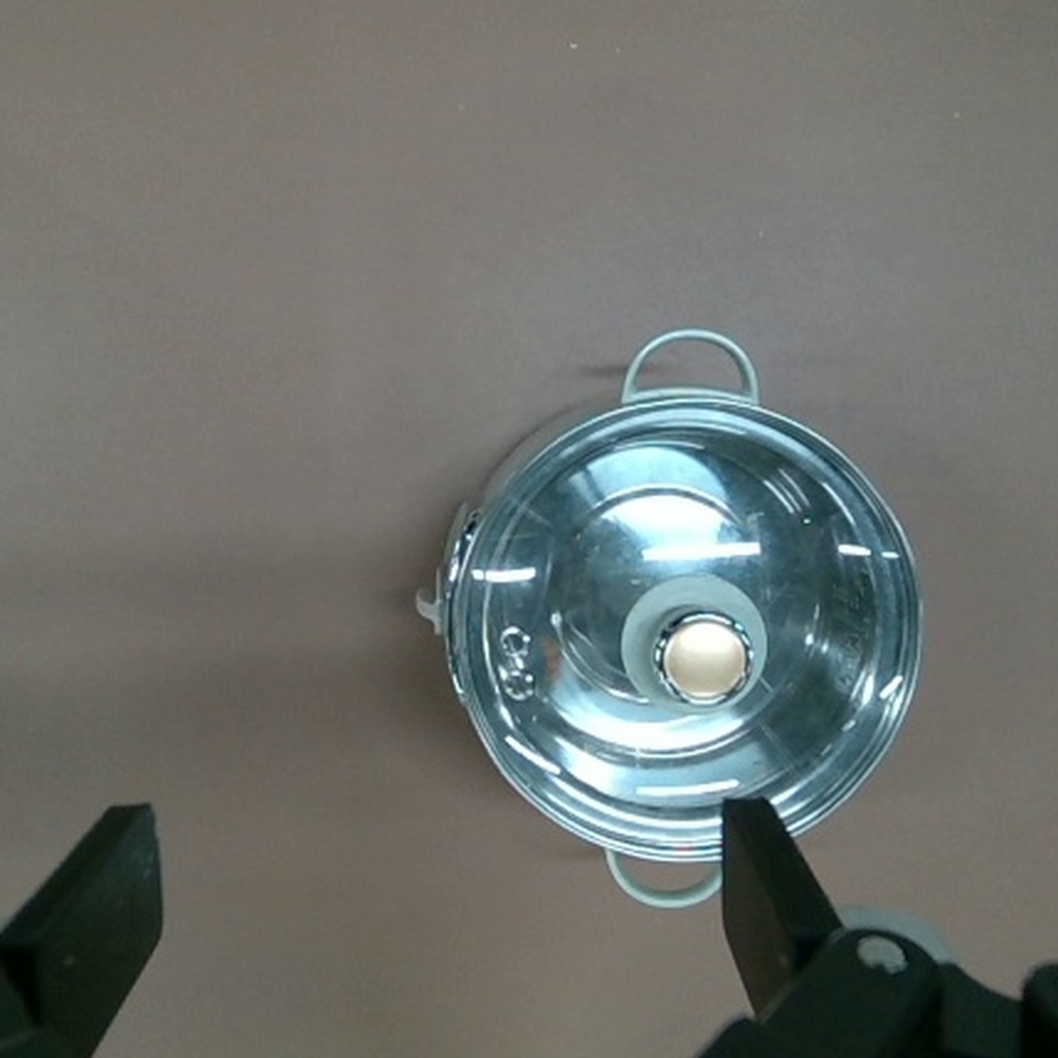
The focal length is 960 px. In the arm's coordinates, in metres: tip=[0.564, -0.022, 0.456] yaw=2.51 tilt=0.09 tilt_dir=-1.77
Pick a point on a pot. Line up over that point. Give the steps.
Pot: pixel (672, 602)
Spot straight below the gripper: (505, 557)
Error right in the image ≈ 0.081 m
Error up in the image ≈ -0.014 m
Image right, in the arm's axes = (cos(yaw), sin(yaw)) = (cos(2.51), sin(2.51)) = (-0.807, 0.590)
Image up, in the arm's axes = (-sin(yaw), cos(yaw)) = (-0.590, -0.807)
Move = error right × image right + error up × image up = 0.081 × (-0.807, 0.590) + (-0.014) × (-0.590, -0.807) = (-0.057, 0.059) m
Goal = tip + move = (0.564, -0.022) + (-0.057, 0.059) = (0.507, 0.037) m
Length of the move = √((-0.057)² + 0.059²) = 0.082 m
Lined up to begin with (within 0.02 m)? 0.082 ≥ 0.02, so no
